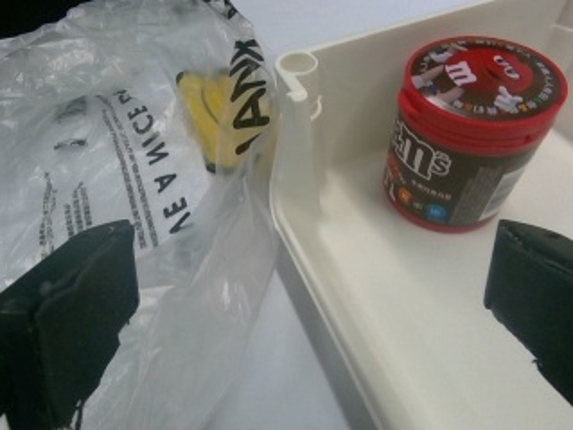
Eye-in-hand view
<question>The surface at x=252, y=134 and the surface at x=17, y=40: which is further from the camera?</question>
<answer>The surface at x=17, y=40</answer>
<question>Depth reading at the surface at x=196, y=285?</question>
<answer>13.4 centimeters</answer>
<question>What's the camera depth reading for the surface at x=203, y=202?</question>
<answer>22.6 centimeters</answer>
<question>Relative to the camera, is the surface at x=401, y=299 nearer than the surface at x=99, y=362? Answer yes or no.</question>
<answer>No</answer>
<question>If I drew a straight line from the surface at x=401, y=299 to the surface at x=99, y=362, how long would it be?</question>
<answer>14.7 centimeters</answer>
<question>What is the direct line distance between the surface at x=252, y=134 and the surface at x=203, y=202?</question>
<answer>4.8 centimeters</answer>
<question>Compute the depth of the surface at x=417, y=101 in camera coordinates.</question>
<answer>16.3 centimeters</answer>
